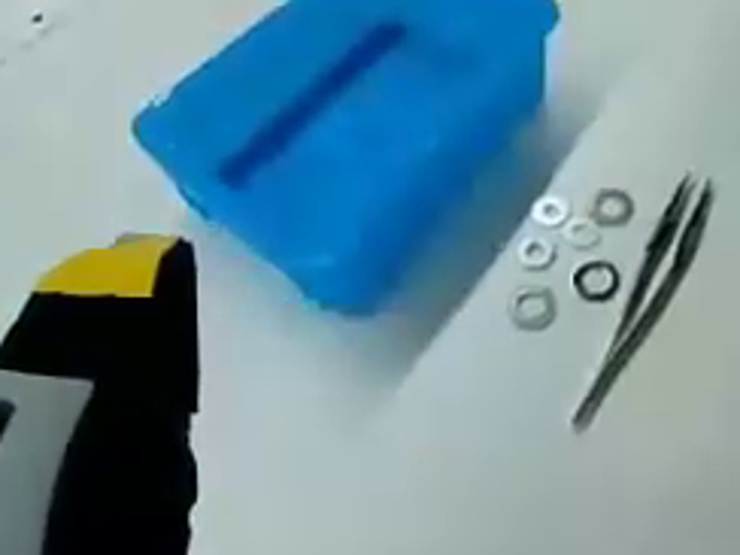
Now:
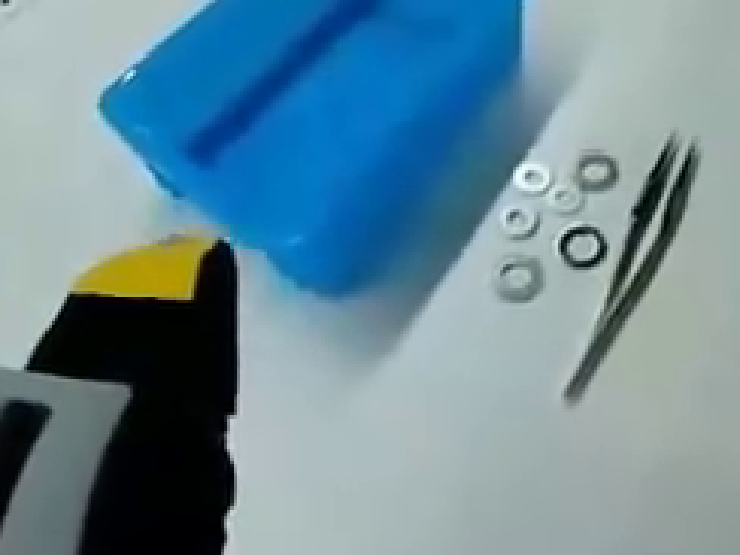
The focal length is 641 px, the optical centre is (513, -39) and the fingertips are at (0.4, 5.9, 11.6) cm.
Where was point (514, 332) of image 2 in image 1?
[527, 359]
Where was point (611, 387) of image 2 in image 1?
[621, 413]
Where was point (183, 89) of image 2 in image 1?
[217, 114]
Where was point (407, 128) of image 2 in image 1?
[431, 159]
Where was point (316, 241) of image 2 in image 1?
[343, 264]
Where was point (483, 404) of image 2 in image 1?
[495, 427]
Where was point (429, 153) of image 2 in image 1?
[451, 183]
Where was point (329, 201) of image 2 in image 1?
[356, 227]
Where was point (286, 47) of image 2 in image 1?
[317, 75]
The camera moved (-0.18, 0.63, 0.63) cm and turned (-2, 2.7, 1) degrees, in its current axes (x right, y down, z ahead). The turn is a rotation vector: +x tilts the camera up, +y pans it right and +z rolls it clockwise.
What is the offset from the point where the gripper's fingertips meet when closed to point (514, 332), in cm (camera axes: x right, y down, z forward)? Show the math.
In image 1: (527, 359)
Lens distortion: too large to triangulate
Estimated depth ≈ 19.5 cm
Right of the camera ≈ 0.0 cm
Down from the camera ≈ 12.8 cm
From the fingertips = (right, down, depth) − fingertips = (0.0, 12.8, 19.5) − (0.4, 5.9, 11.6) = (-0.4, 6.9, 7.9) cm
Would closing now pinch that exact spot? no
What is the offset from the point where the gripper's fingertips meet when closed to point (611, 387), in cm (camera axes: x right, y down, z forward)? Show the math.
In image 1: (621, 413)
Lens distortion: too large to triangulate
Estimated depth ≈ 17.6 cm
Right of the camera ≈ 3.2 cm
Down from the camera ≈ 14.1 cm
From the fingertips = (right, down, depth) − fingertips = (3.2, 14.1, 17.6) − (0.4, 5.9, 11.6) = (2.8, 8.2, 6.0) cm
Would closing now pinch that exact spot? no
